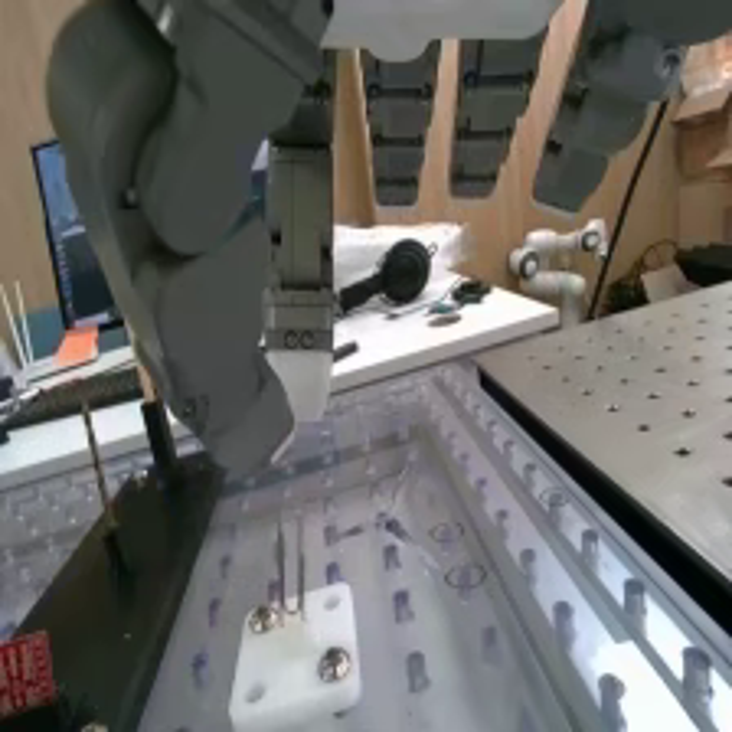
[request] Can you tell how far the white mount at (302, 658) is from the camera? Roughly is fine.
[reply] Looking through the camera, the white mount at (302, 658) is about 6 in away.
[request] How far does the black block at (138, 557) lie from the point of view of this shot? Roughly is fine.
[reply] From the lens, the black block at (138, 557) is about 8 in away.
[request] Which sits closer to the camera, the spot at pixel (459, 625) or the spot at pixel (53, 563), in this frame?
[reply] Checking the spot at pixel (459, 625) against the spot at pixel (53, 563), the one with less depth is the spot at pixel (459, 625).
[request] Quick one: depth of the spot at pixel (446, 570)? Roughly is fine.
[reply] From where the picture was taken, the spot at pixel (446, 570) is about 7 in away.
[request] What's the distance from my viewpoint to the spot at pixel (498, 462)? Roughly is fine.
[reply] From where the picture was taken, the spot at pixel (498, 462) is about 9 in away.
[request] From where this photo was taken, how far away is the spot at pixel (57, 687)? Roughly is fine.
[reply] The spot at pixel (57, 687) has a depth from the camera of 6 in.
